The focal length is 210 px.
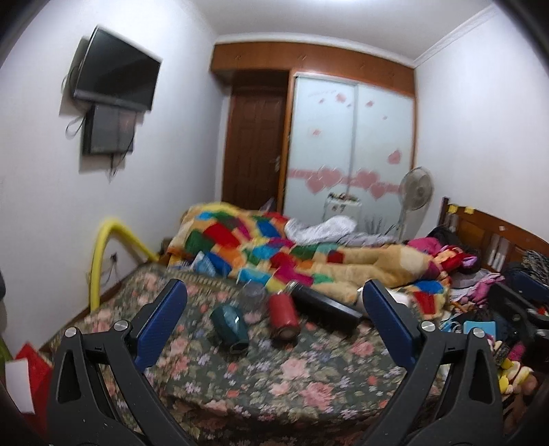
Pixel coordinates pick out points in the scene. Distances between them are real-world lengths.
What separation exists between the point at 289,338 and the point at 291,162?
2.099 metres

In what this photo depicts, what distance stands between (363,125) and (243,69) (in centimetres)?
155.7

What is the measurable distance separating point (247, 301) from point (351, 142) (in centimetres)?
219.3

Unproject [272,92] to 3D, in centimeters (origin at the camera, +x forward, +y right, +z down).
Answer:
(262.1, -4.5, -184.2)

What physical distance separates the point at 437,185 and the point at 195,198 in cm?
269.3

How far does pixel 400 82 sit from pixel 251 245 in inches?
100.77

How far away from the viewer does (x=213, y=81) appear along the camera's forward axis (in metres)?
2.251

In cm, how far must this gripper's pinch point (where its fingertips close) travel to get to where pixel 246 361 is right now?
32.8

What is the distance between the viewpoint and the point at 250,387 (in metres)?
0.288

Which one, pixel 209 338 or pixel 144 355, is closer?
pixel 144 355

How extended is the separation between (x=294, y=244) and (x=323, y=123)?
1652 mm

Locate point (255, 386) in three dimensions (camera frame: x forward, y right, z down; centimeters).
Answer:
(29.1, -3.6, 29.4)

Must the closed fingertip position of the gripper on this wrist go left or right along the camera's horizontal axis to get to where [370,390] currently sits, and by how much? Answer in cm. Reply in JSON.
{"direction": "right", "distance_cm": 17.8}

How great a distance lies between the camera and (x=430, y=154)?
1.715 meters

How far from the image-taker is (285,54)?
1898 millimetres

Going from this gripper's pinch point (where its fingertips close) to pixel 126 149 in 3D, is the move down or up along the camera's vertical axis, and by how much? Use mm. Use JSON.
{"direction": "up", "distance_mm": 496}

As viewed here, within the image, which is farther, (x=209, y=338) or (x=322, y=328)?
(x=322, y=328)

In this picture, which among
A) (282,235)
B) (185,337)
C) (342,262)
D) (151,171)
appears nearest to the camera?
(185,337)

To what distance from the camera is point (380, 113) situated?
199.2 cm

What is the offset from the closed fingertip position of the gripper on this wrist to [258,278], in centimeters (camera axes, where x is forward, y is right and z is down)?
(64.2, -6.2, 18.0)

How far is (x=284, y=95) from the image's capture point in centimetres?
260.8

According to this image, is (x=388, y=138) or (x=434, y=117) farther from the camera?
(x=388, y=138)

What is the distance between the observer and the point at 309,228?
1.280 m

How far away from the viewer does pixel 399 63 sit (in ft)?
5.693

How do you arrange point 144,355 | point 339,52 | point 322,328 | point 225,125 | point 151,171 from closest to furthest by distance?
point 144,355, point 322,328, point 151,171, point 339,52, point 225,125

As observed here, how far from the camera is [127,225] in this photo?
4.146ft

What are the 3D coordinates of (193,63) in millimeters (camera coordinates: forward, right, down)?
(1644, -871, -1661)
